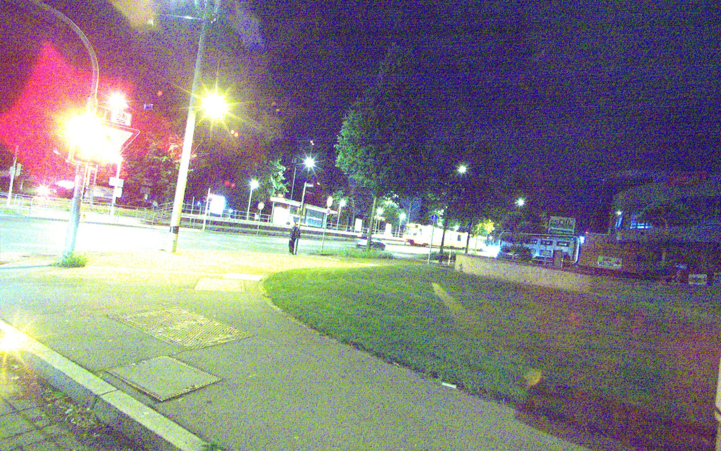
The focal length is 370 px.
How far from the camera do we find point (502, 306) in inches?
236

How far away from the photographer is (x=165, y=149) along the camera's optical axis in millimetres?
46649

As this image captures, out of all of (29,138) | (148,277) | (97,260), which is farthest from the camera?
(29,138)

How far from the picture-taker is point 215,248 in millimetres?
18175

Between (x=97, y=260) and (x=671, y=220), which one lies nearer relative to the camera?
(x=97, y=260)

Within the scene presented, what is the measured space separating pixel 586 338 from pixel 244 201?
56245 millimetres

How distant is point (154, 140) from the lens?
149 ft

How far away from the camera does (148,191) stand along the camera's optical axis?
6093cm

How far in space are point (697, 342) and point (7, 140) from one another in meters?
55.9

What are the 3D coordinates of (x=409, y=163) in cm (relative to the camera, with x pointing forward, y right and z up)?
(2300, 297, 431)

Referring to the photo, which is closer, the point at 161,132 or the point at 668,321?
the point at 668,321

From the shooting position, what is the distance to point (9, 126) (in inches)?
1614

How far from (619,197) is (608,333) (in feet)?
192

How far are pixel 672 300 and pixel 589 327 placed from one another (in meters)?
4.47

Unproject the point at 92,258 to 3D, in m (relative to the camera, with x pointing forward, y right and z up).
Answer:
(10.15, -7.40, -0.59)

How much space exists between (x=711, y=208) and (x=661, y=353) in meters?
60.1

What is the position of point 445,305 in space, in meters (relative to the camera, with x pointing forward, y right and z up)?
(6.08, 1.36, -1.10)

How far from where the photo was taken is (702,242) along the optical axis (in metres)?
40.3

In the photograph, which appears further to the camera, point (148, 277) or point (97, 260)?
point (97, 260)

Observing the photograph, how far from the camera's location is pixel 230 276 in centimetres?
924

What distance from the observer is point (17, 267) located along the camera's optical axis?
780 centimetres

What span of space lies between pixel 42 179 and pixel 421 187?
4932 cm

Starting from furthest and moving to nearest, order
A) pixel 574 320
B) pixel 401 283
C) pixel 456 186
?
pixel 456 186
pixel 401 283
pixel 574 320
